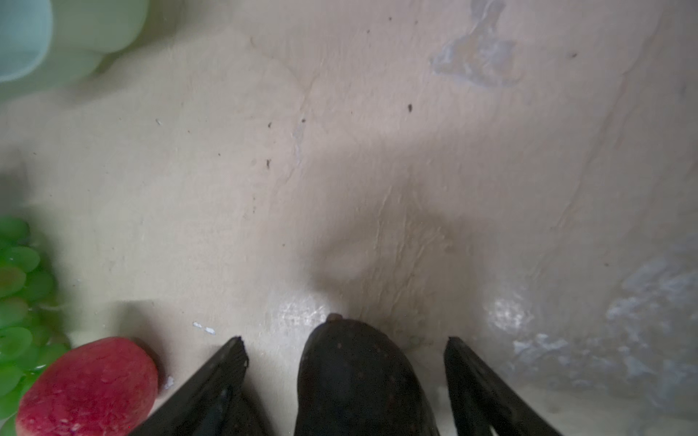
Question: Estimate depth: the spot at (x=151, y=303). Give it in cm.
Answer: 15.8

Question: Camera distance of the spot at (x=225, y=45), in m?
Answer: 0.128

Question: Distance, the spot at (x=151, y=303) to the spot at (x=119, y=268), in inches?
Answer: 1.3

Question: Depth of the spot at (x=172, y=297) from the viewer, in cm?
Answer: 15.3

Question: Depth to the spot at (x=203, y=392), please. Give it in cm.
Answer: 6.8

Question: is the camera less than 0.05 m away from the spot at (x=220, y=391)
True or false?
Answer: false

